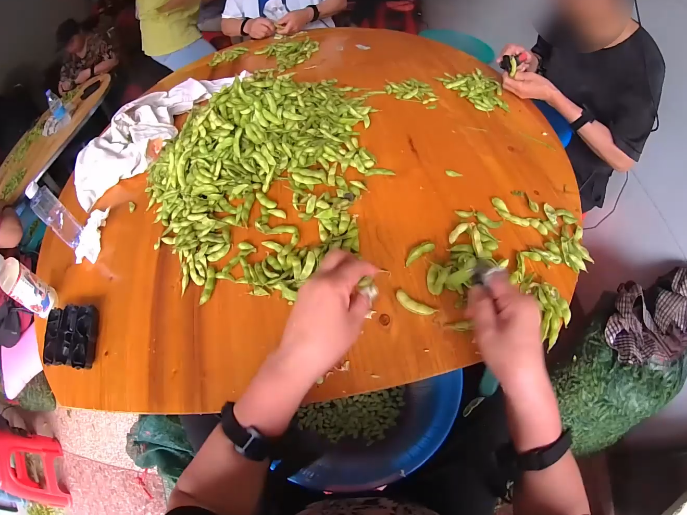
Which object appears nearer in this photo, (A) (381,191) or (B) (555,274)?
(B) (555,274)

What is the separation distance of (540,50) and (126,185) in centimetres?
119.1

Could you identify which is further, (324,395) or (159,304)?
(159,304)

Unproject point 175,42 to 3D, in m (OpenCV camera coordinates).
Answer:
(-0.784, -0.938, 1.043)

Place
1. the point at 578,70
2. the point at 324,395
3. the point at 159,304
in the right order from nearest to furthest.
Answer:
the point at 324,395
the point at 159,304
the point at 578,70

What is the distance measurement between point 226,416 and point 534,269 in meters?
0.43

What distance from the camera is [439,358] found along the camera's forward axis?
0.36m

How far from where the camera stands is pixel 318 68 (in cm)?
74.1

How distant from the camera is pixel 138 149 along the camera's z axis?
57.2cm

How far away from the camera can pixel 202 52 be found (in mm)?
1209

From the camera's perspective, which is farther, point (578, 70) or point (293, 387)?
point (578, 70)

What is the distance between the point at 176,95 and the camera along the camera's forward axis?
68.4 centimetres

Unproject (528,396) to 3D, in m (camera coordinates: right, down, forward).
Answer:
(0.166, 0.131, 0.239)

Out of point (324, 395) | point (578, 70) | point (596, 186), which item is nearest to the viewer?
point (324, 395)

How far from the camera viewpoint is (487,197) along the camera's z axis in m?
0.46

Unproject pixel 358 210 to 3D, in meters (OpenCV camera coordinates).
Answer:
(0.022, -0.070, 0.476)

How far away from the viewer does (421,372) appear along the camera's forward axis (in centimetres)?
35.1

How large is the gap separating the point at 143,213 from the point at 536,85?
34.74 inches

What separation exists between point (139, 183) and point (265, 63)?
0.50 meters

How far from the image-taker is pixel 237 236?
0.48 m

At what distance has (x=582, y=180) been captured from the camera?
26.86 inches

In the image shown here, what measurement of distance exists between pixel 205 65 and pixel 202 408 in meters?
1.03

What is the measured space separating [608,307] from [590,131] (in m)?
0.48
